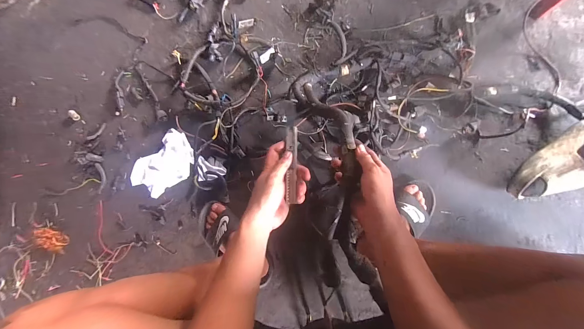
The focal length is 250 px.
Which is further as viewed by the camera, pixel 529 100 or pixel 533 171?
pixel 529 100

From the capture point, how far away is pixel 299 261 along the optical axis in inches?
28.74

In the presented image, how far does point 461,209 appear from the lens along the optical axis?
27.77 inches

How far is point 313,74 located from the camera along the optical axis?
73.6 centimetres

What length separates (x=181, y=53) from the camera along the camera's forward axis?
849 millimetres

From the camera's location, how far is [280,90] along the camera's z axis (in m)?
0.815

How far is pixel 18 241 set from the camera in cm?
85.0

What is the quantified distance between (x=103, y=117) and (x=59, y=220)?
0.376m

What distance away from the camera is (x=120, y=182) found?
82.5cm

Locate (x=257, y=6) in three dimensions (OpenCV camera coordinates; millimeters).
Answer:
(-119, -550, 861)

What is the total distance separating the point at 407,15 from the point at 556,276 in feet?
2.574

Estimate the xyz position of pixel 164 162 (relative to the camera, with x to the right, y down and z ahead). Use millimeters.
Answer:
(-411, -7, 797)

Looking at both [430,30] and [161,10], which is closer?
[430,30]

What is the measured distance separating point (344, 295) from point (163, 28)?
1.075m

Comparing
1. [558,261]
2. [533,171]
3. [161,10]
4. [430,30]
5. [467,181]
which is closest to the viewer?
[558,261]

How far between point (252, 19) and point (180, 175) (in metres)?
0.579

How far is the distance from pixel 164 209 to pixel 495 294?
0.834 metres

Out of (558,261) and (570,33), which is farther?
(570,33)

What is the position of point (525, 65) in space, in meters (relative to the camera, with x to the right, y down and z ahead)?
(0.702, -0.299, 0.746)

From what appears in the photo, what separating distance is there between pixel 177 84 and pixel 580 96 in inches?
47.67

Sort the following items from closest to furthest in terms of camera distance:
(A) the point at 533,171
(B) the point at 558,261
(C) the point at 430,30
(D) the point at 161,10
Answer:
1. (B) the point at 558,261
2. (A) the point at 533,171
3. (C) the point at 430,30
4. (D) the point at 161,10

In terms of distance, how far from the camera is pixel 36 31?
3.456 feet

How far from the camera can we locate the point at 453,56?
730mm
